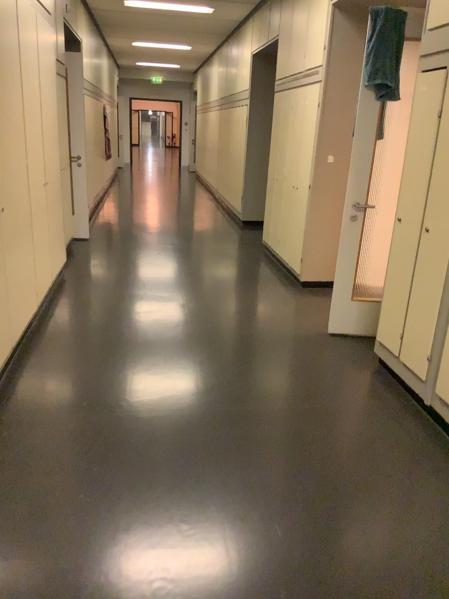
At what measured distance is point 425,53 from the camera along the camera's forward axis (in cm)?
259

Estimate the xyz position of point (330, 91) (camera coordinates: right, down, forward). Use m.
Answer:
(0.92, -1.75, 4.32)

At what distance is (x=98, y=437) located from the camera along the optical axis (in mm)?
2373

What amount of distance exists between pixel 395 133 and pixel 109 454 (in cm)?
270

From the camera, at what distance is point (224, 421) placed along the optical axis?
2.57 meters

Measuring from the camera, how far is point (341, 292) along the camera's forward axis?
3609 mm

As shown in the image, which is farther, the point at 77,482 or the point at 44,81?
the point at 44,81

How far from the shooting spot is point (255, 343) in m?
3.48

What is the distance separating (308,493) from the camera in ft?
6.83

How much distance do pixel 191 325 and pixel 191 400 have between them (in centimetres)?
106

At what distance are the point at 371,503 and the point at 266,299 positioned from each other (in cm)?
245

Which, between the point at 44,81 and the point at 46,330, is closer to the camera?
the point at 46,330

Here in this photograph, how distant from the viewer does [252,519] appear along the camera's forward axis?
75.9 inches

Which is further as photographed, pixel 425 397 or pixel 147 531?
pixel 425 397

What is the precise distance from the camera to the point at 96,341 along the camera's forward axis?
3.37 meters

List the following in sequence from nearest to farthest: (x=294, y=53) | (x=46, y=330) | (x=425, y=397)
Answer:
1. (x=425, y=397)
2. (x=46, y=330)
3. (x=294, y=53)

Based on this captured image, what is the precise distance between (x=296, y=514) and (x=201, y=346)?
159cm

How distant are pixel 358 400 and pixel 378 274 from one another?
1963 mm

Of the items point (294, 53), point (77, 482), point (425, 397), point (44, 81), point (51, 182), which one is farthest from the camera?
point (294, 53)

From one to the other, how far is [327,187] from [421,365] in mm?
2334

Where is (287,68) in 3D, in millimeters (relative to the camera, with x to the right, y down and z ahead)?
(632, -2218, 4906)

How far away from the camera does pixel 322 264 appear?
469 centimetres

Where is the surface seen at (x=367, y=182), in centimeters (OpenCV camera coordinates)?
(100, -77, 346)
